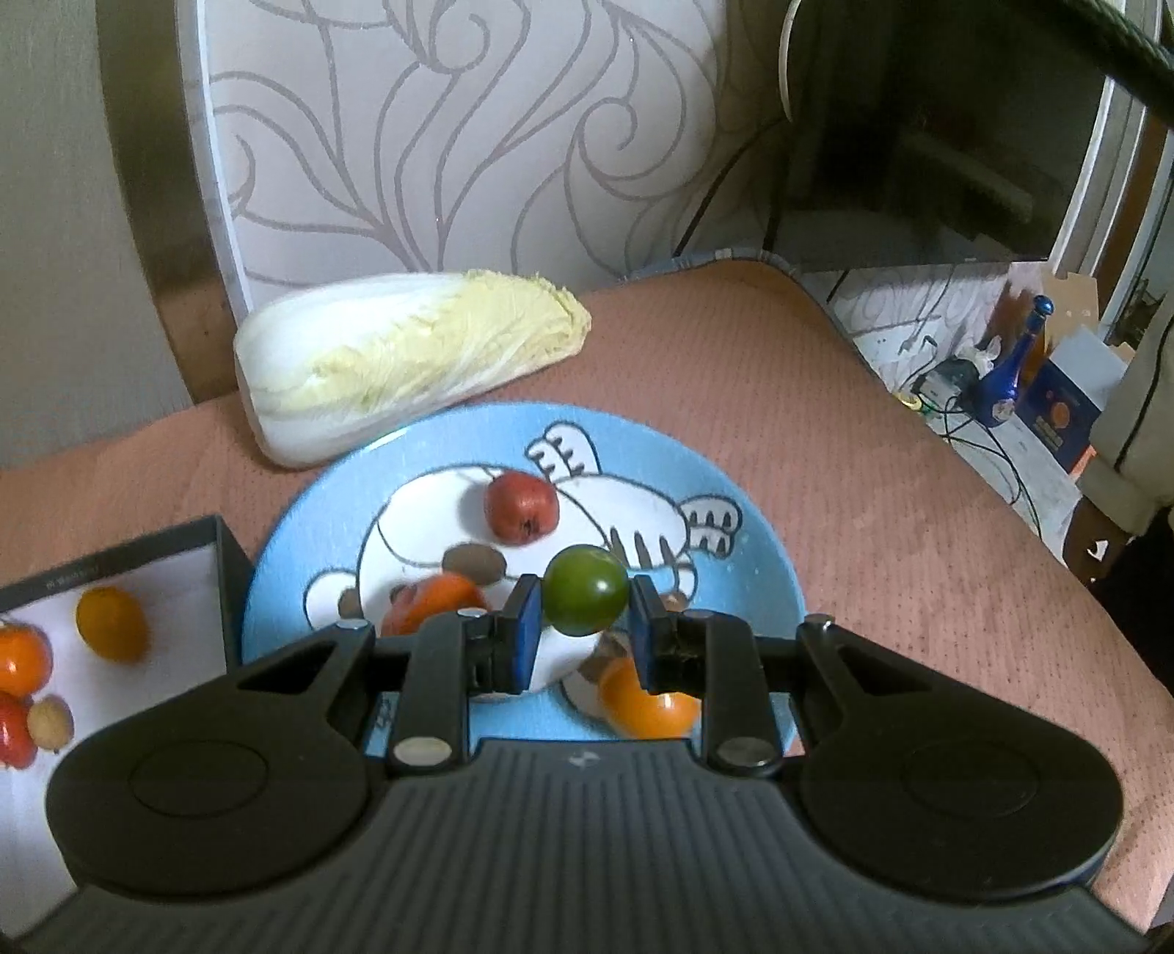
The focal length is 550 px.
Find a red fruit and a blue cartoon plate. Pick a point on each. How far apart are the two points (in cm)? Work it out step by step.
Red fruit: pixel (522, 505), depth ≈ 21.0 cm
Blue cartoon plate: pixel (749, 529), depth ≈ 20.9 cm
Gap in the image plane ≈ 8.9 cm
Depth gap = 21.0 - 20.9 = 0.1 cm
Distance = sqrt(gap in the image plane^2 + depth gap^2) = sqrt(8.9^2 + 0.1^2) = 8.9 cm
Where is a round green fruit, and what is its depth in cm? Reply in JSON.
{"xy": [585, 593], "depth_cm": 13.8}
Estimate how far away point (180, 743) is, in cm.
5.2
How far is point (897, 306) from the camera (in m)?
0.75
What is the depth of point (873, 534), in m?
0.24
